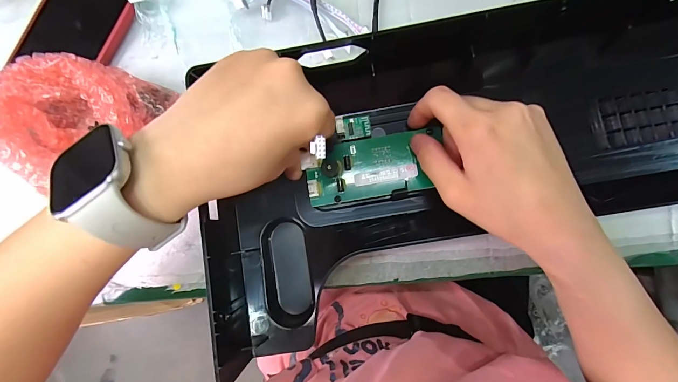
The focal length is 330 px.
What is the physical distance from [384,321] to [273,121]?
25.4 cm

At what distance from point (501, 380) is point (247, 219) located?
212mm

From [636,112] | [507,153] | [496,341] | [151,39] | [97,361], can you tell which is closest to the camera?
[507,153]

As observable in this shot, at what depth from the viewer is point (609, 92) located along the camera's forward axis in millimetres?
251

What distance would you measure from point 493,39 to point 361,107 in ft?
0.362

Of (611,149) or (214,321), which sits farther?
(611,149)

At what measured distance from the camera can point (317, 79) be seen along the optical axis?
0.900 ft

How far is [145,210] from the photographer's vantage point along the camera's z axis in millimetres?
159

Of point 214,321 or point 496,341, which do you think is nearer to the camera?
point 214,321

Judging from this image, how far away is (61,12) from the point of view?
0.296 m

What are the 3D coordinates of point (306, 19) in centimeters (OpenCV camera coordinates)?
(-2.8, -14.8, 28.5)

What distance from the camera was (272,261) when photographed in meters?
0.255

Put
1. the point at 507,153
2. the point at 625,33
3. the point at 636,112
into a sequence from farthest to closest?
the point at 636,112, the point at 625,33, the point at 507,153

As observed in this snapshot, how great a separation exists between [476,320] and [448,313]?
0.035 meters

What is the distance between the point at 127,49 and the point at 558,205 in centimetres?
35.4

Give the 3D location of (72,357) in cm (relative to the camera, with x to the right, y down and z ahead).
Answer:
(-81.6, 50.9, 100.8)

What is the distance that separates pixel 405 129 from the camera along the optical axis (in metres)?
0.263

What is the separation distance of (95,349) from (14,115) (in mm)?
1080

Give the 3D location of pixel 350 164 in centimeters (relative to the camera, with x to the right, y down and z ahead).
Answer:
(0.9, -2.1, 25.7)

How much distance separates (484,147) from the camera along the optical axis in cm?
19.5

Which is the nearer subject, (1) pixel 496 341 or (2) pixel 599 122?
(2) pixel 599 122

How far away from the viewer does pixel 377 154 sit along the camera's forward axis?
0.258 m

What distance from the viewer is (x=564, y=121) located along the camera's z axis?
0.856ft
